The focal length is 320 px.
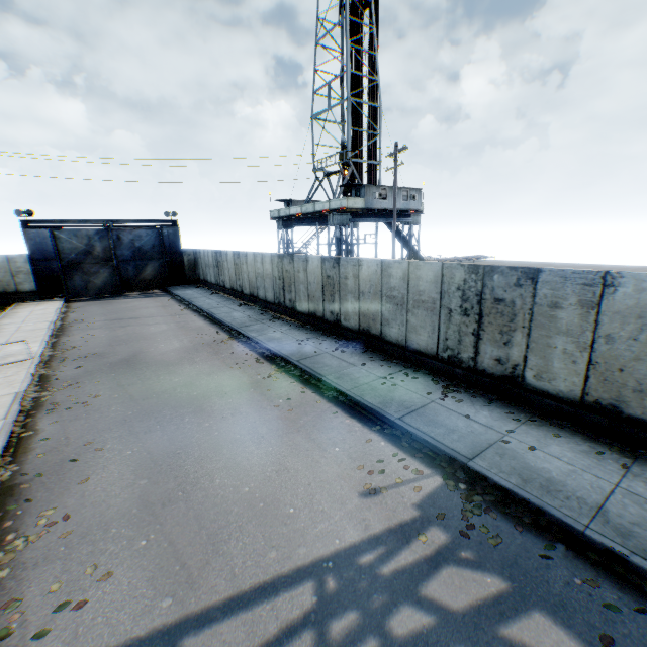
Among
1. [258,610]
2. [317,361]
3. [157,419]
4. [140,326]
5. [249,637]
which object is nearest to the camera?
[249,637]

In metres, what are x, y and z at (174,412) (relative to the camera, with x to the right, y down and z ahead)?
(-4.02, 2.41, 8.72)

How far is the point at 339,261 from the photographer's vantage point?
43.1 ft

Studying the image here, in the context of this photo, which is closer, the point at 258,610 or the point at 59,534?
the point at 258,610

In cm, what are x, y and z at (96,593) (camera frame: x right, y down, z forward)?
(-301, 359, 429)

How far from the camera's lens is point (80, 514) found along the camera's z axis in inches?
219

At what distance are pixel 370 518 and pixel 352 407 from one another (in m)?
3.51

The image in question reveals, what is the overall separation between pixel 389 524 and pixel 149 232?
31573 millimetres

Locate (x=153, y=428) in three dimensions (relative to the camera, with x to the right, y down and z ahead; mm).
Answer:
(-4233, 2600, 8039)

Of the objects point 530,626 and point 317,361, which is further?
point 317,361

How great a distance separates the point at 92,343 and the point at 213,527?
44.2 ft

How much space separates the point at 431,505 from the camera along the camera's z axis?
550cm

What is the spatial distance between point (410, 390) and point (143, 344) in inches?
473

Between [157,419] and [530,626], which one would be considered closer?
[530,626]

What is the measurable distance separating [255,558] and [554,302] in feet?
25.0

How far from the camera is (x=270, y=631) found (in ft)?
12.5

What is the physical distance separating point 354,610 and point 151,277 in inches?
1250

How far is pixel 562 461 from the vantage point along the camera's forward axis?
6.16m

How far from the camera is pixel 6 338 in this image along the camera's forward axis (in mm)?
15547

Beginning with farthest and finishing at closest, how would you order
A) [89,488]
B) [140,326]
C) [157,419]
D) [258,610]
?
[140,326] > [157,419] > [89,488] > [258,610]

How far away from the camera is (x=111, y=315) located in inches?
805

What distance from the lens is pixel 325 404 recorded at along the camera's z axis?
888 cm

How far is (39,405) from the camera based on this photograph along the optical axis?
934 centimetres
